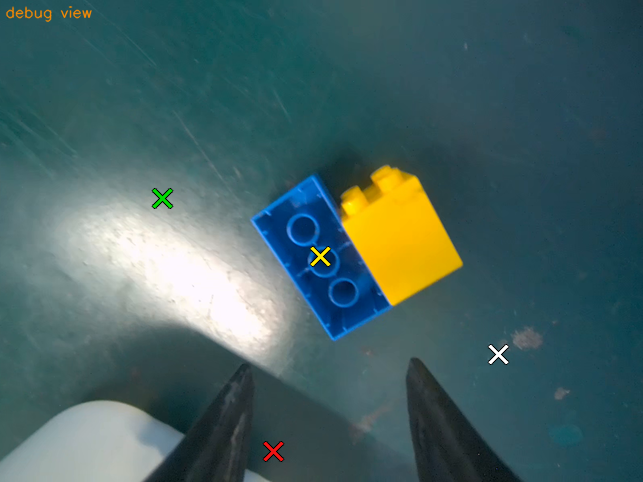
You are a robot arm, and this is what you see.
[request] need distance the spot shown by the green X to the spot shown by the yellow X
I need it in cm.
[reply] about 8.3 centimetres
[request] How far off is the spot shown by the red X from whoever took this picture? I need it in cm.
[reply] about 17.6 centimetres
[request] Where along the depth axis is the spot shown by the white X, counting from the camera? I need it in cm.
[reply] about 15.2 centimetres
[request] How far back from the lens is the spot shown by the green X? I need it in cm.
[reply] about 13.3 centimetres
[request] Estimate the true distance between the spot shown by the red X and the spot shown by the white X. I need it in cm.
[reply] about 14.4 centimetres
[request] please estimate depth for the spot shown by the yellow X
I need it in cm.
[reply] about 11.8 centimetres
